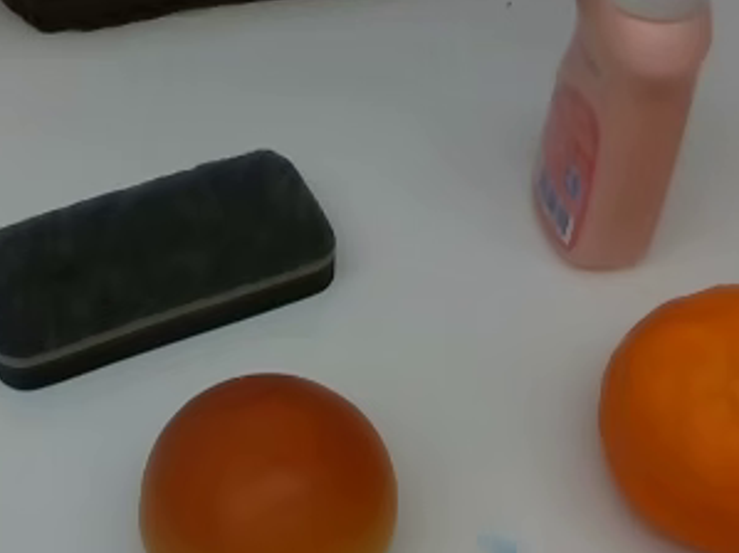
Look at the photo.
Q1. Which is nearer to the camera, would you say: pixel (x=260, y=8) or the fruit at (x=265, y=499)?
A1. the fruit at (x=265, y=499)

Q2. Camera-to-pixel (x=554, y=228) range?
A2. about 0.446 m

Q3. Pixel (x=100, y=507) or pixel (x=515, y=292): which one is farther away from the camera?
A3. pixel (x=515, y=292)

